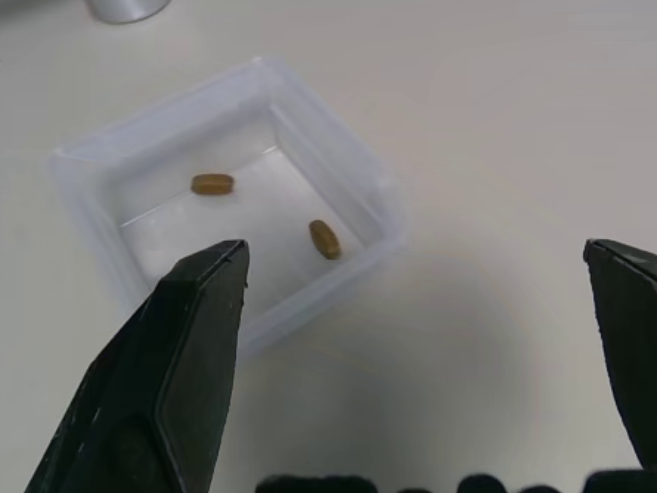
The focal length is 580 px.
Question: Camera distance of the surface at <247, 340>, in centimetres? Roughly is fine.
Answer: 21 cm.

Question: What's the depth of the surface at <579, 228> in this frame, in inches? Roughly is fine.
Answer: 9 in.

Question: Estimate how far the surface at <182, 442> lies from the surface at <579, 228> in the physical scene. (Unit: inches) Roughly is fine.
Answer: 8 in.

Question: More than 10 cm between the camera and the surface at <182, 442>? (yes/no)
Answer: No.

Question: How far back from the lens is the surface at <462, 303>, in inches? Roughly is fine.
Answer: 9 in.

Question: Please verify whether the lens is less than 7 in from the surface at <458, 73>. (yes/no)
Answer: No.

